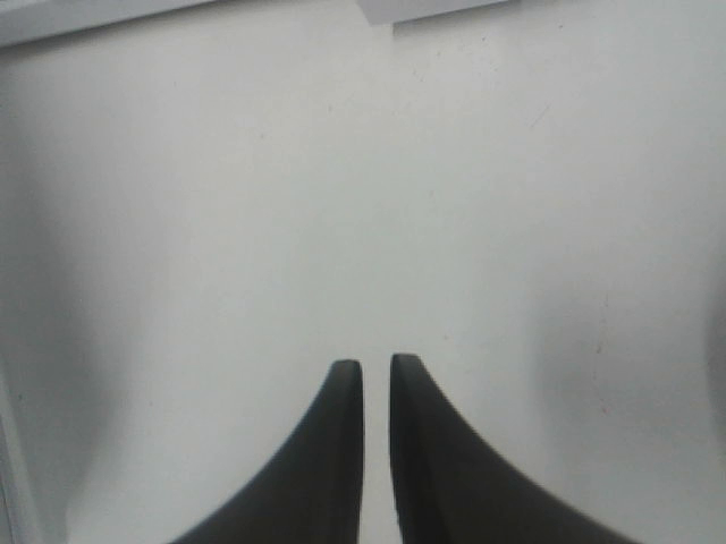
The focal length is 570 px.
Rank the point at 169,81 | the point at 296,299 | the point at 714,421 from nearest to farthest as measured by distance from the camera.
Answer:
the point at 714,421
the point at 296,299
the point at 169,81

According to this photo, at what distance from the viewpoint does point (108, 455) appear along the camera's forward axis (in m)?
0.266

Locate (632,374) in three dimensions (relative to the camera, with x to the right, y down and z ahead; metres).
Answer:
(0.097, 0.045, 0.207)

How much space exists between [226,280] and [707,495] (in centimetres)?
20.6

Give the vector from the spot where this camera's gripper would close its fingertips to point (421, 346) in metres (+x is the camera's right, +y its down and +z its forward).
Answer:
(0.019, 0.000, 0.115)

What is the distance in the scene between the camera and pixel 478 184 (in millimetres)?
242

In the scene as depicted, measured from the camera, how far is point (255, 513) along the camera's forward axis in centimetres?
6.7

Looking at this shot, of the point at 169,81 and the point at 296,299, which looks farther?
the point at 169,81

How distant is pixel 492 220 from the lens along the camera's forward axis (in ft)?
0.774

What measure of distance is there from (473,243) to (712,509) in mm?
123

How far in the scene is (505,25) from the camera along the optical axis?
26.2 cm

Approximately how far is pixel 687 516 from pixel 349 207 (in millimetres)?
171

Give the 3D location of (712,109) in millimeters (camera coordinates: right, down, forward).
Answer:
(136, -55, 223)

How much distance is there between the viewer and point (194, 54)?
304 millimetres

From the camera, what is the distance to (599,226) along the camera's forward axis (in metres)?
0.223

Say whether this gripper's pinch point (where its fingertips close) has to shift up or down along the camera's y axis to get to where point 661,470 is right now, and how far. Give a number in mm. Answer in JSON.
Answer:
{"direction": "down", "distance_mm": 37}

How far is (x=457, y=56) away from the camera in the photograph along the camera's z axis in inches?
10.44

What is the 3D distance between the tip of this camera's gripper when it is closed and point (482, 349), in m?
0.116

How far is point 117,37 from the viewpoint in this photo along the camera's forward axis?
323mm

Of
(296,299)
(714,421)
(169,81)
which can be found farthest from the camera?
(169,81)

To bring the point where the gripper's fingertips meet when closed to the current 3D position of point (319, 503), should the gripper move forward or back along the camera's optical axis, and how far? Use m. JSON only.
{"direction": "back", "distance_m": 0.047}

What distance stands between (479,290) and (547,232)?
3.6 cm

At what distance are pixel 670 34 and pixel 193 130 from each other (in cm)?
22.3

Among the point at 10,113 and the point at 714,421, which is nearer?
the point at 714,421

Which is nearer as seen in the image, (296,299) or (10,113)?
(296,299)

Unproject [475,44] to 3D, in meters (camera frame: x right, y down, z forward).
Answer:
(0.052, -0.096, 0.264)

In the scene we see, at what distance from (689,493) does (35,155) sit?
1.146 ft
